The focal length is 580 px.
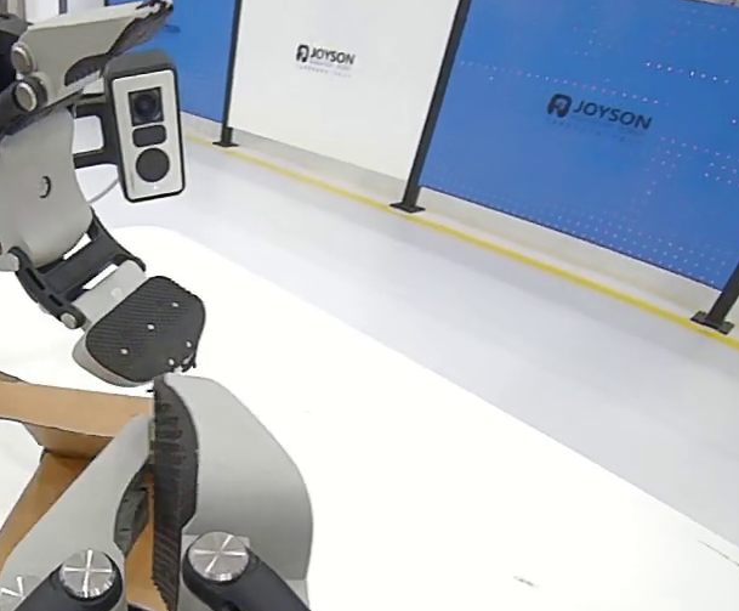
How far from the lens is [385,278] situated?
2310mm

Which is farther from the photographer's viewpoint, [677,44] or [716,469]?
[677,44]

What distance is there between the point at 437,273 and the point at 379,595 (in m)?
2.163

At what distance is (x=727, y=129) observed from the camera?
2.471m

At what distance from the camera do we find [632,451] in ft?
5.551

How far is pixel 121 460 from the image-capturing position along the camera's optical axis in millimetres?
98

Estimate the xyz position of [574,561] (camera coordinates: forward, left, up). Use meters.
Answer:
(0.371, -0.118, -0.151)

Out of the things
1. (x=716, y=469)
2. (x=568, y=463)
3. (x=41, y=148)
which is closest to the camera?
(x=41, y=148)

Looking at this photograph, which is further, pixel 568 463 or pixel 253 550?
pixel 568 463

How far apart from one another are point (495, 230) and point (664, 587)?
8.628ft

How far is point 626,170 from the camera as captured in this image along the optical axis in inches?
103.95

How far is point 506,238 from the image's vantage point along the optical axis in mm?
2910

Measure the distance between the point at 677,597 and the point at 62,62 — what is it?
40.9 cm

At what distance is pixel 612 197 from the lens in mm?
2686

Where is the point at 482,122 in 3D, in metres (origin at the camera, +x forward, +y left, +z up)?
(2.842, -0.424, 0.746)

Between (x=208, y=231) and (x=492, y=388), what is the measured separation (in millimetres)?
1246

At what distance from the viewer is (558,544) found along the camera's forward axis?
0.380 meters

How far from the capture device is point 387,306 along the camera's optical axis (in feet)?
6.947

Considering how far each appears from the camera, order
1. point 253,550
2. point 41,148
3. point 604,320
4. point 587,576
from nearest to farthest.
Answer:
point 253,550
point 41,148
point 587,576
point 604,320

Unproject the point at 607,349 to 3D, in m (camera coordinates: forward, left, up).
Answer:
(2.195, -0.737, -0.158)

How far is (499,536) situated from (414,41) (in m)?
2.803

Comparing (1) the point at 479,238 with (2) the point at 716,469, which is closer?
(2) the point at 716,469
